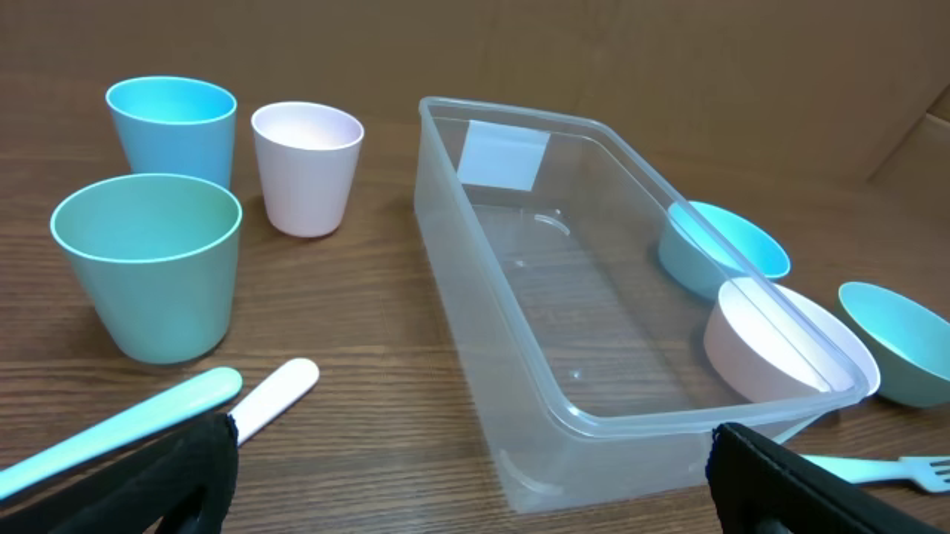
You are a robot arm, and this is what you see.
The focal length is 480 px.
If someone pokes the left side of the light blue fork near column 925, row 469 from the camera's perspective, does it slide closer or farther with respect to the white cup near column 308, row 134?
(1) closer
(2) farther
2
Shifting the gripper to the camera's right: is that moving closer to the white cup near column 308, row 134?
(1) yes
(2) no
2
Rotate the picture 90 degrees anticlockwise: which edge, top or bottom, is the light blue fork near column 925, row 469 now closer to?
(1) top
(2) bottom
1
